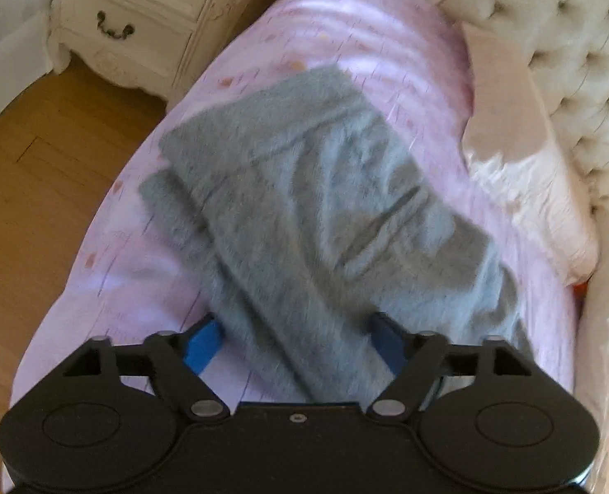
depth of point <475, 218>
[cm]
Roughly 30 cm from the viewpoint.
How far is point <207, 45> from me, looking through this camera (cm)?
Somewhere near 44 cm.
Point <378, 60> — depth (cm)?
Somewhere near 29 cm.
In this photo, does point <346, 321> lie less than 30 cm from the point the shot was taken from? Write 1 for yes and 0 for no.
1
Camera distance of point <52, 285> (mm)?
The camera is 454 mm from point <52, 285>.
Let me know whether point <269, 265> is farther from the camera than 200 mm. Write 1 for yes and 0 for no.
0
